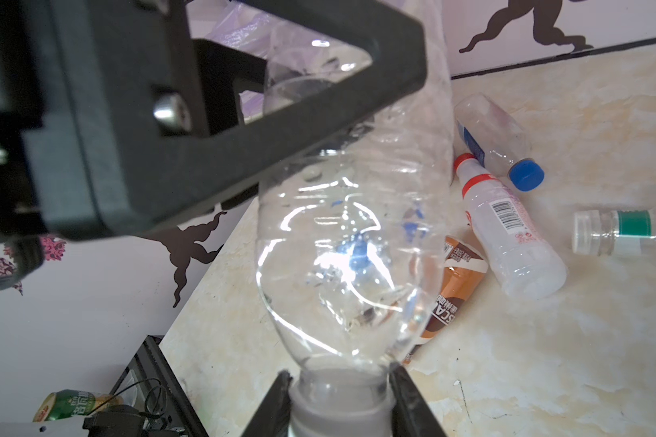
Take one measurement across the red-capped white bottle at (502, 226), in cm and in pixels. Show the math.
True size ≈ 5.4 cm
Edge pixels: (481, 242), (525, 211)
Apparent size = √((525 - 481)² + (242 - 211)²) = 54 px
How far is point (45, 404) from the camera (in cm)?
46.6
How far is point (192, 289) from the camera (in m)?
0.698
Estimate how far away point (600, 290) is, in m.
0.255
